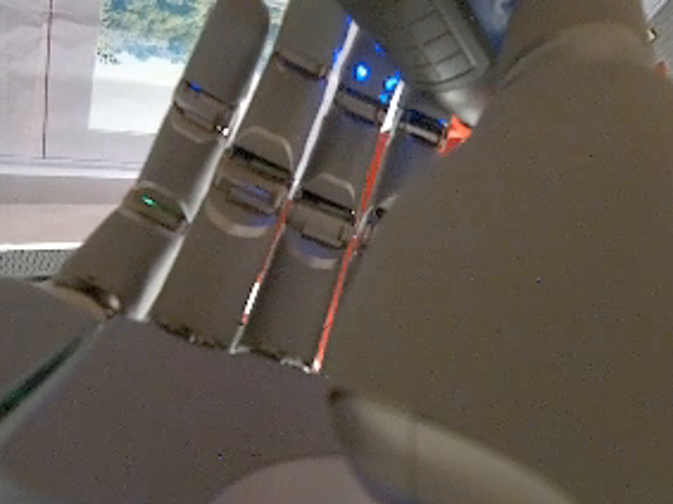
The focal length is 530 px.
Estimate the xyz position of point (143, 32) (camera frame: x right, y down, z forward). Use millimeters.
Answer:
(-210, -223, 573)

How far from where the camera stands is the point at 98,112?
2.065 ft

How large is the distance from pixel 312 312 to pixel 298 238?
0.016 metres

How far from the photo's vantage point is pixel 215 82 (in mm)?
120

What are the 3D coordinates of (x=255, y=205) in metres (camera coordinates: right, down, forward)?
(-0.018, -0.010, 0.115)

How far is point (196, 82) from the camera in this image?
0.120 meters

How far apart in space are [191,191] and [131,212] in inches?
0.51

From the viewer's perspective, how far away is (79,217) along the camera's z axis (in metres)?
0.756

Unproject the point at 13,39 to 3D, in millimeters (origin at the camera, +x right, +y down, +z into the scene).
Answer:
(-325, -199, 531)

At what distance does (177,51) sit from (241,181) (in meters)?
0.554

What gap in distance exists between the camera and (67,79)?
58.5 cm

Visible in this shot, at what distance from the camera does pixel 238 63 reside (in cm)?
12.1

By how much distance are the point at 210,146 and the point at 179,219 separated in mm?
17

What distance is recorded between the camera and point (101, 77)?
597 mm

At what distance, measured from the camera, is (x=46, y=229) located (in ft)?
2.440

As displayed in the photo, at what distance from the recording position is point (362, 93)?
122 mm

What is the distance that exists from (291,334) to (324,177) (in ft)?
0.109
